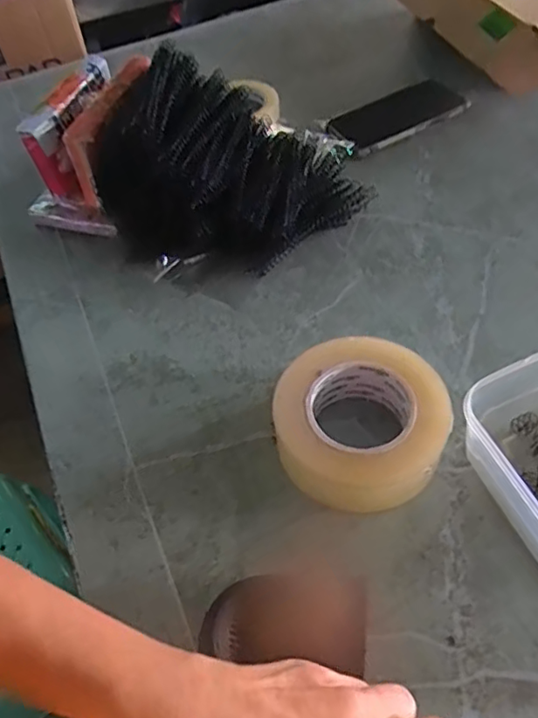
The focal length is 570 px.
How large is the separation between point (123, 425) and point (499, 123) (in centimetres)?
60.6

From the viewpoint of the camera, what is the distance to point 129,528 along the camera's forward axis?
44.8cm

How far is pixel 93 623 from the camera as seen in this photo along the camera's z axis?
275 mm

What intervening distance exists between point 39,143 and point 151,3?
126.4 centimetres

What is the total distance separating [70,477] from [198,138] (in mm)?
384

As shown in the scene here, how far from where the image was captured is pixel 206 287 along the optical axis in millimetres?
602

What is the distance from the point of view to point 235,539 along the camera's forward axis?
43.5 cm

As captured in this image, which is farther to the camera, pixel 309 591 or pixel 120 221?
pixel 120 221

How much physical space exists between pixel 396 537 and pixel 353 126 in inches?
21.71

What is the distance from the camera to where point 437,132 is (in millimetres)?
747

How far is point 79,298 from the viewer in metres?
0.614

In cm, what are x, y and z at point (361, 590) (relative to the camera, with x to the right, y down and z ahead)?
(6.5, 16.3, 40.3)

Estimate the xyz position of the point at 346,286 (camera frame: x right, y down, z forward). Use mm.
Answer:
(79, -73, 584)

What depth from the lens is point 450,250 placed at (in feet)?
1.991

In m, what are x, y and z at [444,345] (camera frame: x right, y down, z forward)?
(0.164, -0.013, 0.535)

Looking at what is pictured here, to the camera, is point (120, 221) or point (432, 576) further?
point (120, 221)

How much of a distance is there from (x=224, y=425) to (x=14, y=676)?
0.261 m

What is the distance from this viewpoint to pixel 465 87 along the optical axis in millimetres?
789

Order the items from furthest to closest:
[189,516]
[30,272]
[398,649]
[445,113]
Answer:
[445,113]
[30,272]
[189,516]
[398,649]

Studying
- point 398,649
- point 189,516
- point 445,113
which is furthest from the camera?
point 445,113

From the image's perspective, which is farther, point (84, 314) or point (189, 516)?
point (84, 314)

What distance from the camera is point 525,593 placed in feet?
1.301

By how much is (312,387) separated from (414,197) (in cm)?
32.7
